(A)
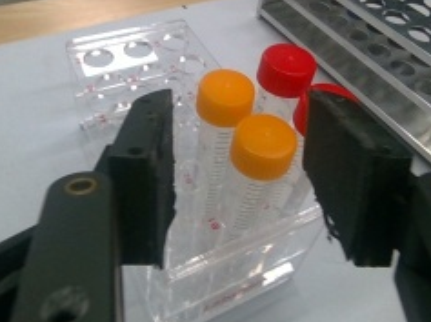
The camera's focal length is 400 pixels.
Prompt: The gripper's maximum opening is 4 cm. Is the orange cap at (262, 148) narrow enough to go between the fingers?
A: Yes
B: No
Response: A

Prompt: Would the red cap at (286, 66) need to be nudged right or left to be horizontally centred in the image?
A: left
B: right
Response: A

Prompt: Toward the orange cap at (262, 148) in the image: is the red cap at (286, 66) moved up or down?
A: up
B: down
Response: B

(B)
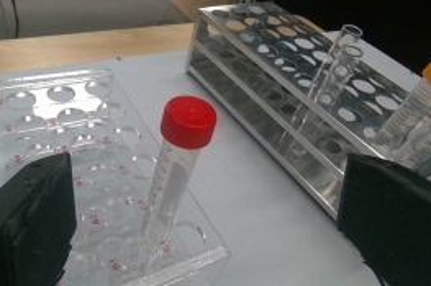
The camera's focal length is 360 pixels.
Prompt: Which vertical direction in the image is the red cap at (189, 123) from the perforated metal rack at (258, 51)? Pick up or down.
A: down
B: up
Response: A

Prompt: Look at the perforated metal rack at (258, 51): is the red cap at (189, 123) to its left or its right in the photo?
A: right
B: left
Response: B

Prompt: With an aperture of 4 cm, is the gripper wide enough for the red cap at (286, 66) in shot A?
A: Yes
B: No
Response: A

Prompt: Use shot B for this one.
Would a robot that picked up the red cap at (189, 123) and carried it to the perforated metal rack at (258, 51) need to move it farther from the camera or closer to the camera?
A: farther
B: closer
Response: A

